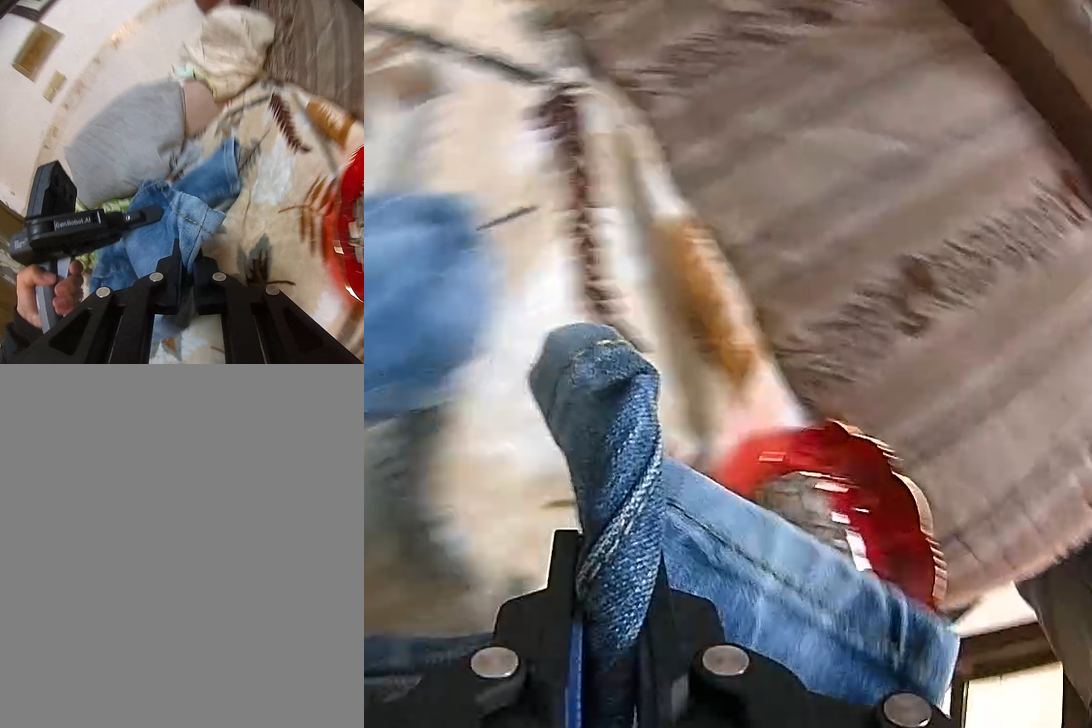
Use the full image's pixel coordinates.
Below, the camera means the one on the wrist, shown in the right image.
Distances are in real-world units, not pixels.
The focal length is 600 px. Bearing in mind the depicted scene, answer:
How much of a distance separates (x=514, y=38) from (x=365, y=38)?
113 mm

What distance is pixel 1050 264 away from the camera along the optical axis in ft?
1.411

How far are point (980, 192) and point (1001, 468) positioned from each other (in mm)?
212

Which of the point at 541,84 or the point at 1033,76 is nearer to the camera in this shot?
the point at 541,84

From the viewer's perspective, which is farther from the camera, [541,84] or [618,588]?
[541,84]

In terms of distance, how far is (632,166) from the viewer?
14.83 inches

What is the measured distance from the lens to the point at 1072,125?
441mm

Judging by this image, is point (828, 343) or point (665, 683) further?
point (828, 343)

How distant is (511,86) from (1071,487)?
504 mm

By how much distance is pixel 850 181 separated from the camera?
0.444m

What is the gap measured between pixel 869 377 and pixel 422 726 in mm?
410

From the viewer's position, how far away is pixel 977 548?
42.2cm

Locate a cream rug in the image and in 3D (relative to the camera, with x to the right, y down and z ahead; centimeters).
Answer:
[368, 135], at (-17.8, -12.3, 24.9)

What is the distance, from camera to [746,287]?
45.1 cm

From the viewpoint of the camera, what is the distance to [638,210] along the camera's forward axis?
36.6cm

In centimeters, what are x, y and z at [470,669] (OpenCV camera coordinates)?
(-3.3, 4.1, 6.6)

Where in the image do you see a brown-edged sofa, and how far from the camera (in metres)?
(968, 48), 0.441 metres

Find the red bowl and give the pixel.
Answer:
(842,502)

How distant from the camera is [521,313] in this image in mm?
275

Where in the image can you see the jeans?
[600,464]

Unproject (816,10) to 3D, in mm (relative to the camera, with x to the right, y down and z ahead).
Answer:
(92, -302, 447)
